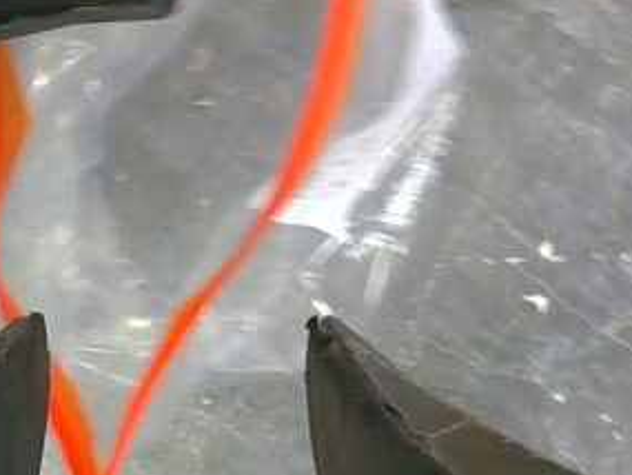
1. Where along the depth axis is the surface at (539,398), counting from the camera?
42.9 centimetres
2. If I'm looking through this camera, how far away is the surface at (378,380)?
11.5 centimetres
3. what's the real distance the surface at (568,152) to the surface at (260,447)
20.6 centimetres
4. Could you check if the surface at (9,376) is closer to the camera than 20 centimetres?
yes
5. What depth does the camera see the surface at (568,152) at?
44.2 centimetres
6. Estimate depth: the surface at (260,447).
38.6 centimetres
